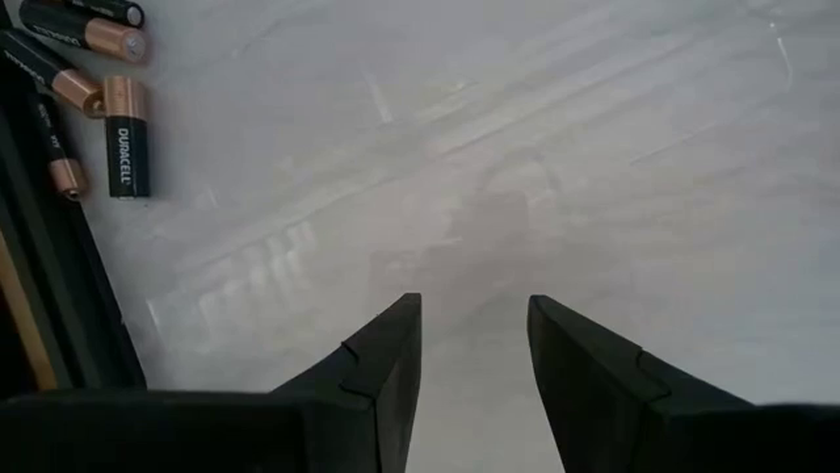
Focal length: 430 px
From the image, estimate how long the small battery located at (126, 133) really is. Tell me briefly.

Roughly 4.9 cm at its longest.

